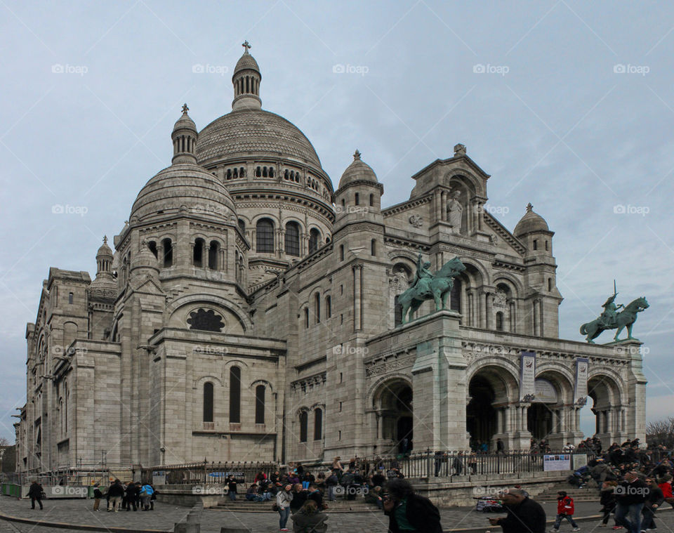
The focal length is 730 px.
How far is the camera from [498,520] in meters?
10.2

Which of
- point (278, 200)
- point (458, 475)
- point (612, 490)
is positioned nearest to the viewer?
point (612, 490)

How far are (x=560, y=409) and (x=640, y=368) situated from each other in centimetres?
637

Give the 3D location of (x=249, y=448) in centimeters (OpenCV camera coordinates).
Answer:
(-564, 1173, 4703)

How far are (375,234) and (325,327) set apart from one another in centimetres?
688

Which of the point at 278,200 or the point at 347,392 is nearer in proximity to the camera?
the point at 347,392

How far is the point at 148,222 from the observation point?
5478 centimetres

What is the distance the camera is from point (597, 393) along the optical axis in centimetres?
4172

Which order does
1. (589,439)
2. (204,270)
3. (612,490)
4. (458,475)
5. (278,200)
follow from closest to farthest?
(612,490)
(458,475)
(589,439)
(204,270)
(278,200)

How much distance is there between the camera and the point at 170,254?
5453 centimetres

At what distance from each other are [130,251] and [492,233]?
2675 centimetres

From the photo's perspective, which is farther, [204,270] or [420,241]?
[204,270]

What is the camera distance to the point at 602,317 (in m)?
42.4

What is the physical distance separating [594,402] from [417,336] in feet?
42.4

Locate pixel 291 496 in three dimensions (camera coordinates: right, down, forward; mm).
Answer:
(-1346, 6742, 21344)

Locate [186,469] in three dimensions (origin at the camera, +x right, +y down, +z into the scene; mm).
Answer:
(-7204, 9706, 34875)

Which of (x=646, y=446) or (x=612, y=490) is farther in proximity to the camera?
(x=646, y=446)

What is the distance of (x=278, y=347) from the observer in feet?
161

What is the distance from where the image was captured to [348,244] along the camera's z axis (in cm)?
4259

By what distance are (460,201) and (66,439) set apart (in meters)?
30.7

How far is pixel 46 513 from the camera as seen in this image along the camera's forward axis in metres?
28.9

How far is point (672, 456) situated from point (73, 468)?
34103mm

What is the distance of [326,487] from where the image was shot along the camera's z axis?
29469 millimetres
